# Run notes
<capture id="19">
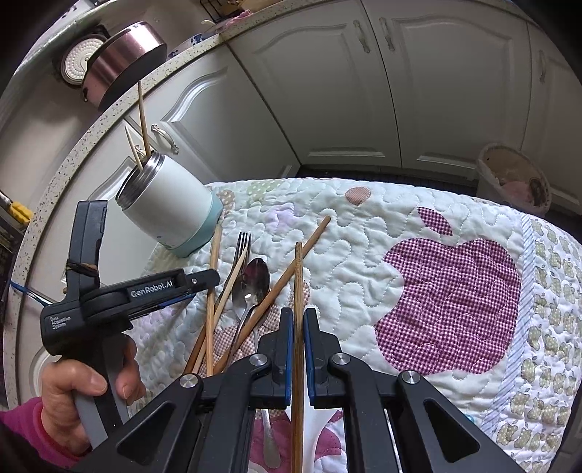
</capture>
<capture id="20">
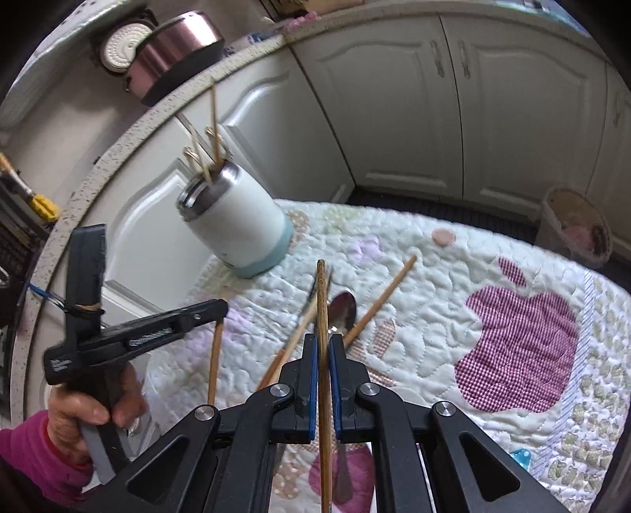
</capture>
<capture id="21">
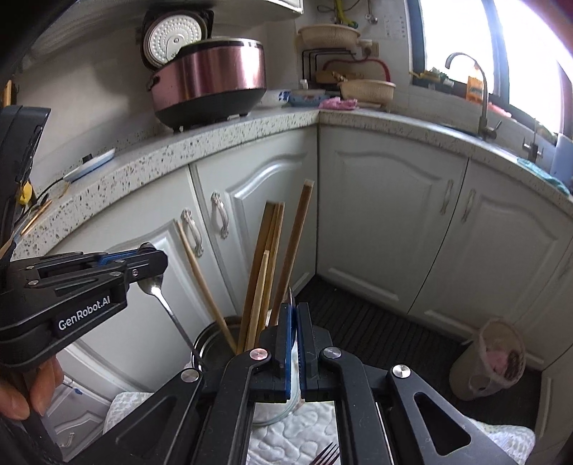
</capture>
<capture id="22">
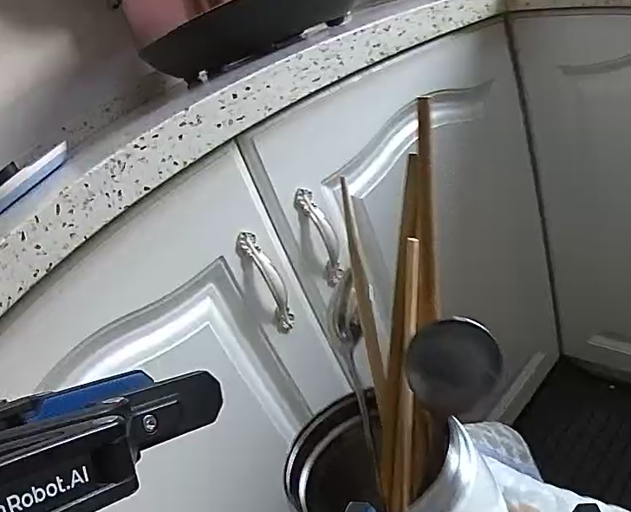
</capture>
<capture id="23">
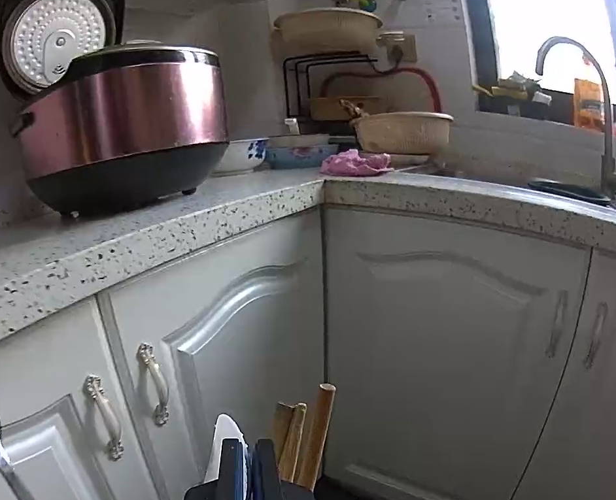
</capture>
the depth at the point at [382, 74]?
About 44.3 in

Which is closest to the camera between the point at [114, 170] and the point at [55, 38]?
The point at [114, 170]

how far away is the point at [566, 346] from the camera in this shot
About 21.3 in

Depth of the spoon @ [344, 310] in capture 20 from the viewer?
About 8.4 in

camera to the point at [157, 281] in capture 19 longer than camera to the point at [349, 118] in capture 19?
Nope

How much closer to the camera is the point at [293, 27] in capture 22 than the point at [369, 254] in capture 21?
8.4 in

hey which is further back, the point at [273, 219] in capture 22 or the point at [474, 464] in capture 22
The point at [273, 219] in capture 22

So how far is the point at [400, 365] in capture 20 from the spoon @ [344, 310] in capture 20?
About 2.7 in

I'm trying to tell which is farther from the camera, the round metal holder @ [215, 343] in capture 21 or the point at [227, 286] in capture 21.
The point at [227, 286] in capture 21

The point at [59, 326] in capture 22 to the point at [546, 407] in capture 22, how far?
About 33.6 in

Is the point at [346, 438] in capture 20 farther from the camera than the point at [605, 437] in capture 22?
Nope

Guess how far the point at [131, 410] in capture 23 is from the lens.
About 15.0 in

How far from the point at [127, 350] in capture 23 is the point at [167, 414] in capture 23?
About 4.2 in

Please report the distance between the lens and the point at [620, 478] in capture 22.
About 28.6 in

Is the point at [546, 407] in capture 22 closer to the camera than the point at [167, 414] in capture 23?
Nope

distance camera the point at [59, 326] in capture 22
About 14.7 in

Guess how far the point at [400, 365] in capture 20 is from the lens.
About 7.3 in

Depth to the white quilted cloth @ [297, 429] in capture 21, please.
About 8.1 in

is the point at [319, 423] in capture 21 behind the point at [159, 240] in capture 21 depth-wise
Nope

